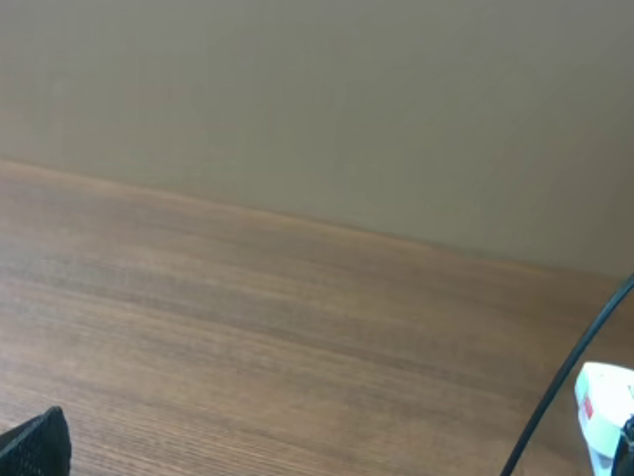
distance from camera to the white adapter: 0.332m
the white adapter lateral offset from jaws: Right by 0.161m
